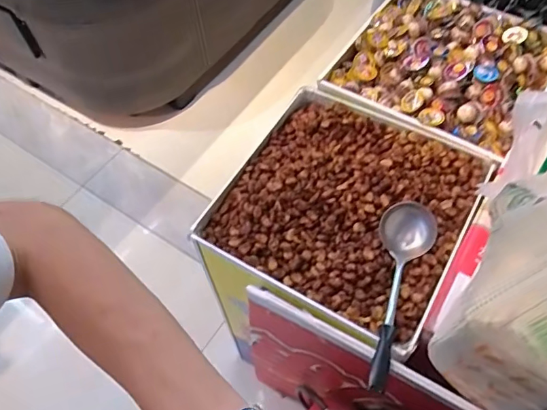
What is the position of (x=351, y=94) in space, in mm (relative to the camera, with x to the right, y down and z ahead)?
(160, -227, 962)

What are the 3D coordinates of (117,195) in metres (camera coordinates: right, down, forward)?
(-0.609, -0.039, 1.834)

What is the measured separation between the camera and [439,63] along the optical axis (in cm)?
94.5

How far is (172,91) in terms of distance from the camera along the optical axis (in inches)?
74.04

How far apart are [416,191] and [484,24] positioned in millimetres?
447

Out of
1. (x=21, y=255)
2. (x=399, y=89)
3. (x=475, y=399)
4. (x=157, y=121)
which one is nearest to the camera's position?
(x=21, y=255)

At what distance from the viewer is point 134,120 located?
2.010 meters

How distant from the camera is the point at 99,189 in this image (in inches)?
73.92

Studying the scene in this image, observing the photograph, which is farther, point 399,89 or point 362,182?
point 399,89

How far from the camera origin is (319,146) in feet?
3.023

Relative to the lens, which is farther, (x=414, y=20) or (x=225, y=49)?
(x=225, y=49)

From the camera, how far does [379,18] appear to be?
1.067 meters

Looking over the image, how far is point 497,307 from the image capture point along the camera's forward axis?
0.506 m

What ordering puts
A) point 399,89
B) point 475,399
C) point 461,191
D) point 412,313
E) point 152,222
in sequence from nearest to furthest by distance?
1. point 475,399
2. point 412,313
3. point 461,191
4. point 399,89
5. point 152,222

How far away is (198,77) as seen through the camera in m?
1.914

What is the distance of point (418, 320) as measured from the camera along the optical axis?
0.716 meters

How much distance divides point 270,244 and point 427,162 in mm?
334

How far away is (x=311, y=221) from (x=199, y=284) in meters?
1.083

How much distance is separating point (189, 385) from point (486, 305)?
34.8 centimetres

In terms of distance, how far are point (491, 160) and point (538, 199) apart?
0.406 metres

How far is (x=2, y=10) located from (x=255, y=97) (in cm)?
97.6

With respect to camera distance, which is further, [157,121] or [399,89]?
[157,121]

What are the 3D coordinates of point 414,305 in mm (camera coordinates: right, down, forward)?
(219, 157, 728)
